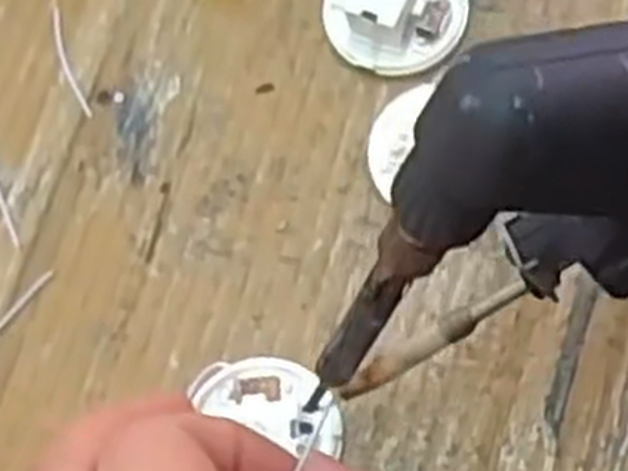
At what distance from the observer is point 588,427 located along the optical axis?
27.6cm

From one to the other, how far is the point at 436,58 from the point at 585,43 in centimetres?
11.8

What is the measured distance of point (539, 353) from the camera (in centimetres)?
28.4

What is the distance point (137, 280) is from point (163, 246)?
0.011 m

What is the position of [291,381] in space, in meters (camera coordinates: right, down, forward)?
(-0.005, 0.036, 0.289)

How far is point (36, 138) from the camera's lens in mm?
325

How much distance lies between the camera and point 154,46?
0.327m

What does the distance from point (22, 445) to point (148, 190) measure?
0.237ft

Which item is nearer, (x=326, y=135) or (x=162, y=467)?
(x=162, y=467)

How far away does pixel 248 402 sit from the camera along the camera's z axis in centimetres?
28.1

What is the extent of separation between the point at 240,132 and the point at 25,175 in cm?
5.8

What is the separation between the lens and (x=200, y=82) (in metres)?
0.323

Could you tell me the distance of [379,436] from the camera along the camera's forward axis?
0.284m

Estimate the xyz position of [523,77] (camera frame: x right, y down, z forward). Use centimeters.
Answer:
(3.5, -2.6, 18.7)

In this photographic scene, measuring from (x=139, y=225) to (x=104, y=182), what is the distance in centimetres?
1.6

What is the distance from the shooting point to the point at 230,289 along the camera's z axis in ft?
0.993

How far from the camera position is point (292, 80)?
319 mm

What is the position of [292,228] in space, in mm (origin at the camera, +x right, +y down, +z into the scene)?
(-5, -2, 305)

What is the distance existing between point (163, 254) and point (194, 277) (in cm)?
1.1
